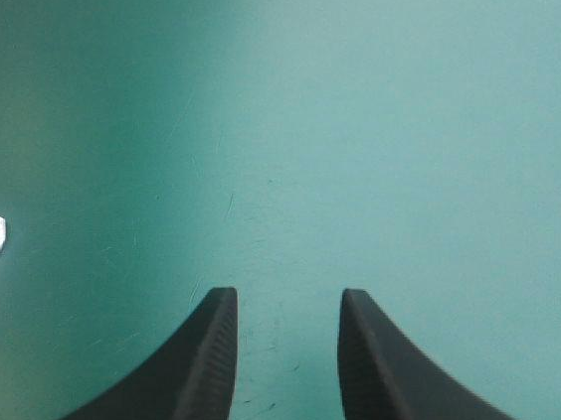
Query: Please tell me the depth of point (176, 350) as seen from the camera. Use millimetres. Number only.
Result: 89
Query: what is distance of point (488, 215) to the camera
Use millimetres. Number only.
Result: 415
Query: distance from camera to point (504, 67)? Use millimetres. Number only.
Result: 455
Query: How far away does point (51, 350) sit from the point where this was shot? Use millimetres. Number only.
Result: 399
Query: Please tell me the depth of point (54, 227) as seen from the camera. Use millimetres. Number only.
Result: 431
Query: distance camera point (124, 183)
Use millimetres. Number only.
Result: 441
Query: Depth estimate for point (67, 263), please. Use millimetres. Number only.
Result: 420
